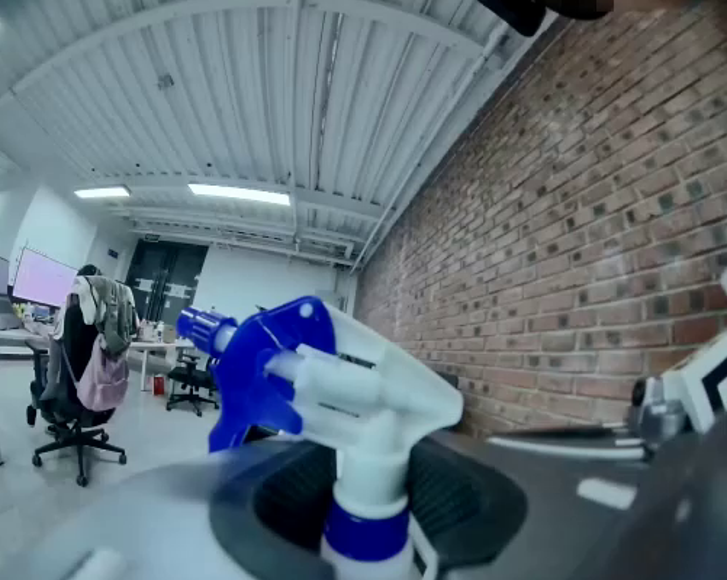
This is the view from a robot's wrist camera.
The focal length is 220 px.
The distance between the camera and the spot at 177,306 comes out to 3.26 meters.
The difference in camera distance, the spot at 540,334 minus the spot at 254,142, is -1.32 meters.
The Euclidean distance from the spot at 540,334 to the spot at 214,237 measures 4.34 meters.
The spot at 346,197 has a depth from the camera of 2.69 meters.
